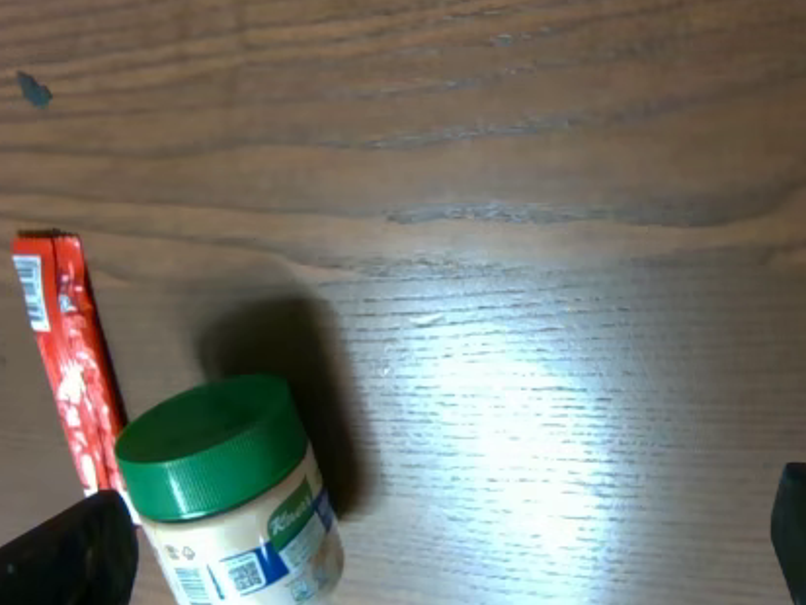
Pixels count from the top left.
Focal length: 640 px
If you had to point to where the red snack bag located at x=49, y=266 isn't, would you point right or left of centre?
Right

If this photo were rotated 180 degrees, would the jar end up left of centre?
No

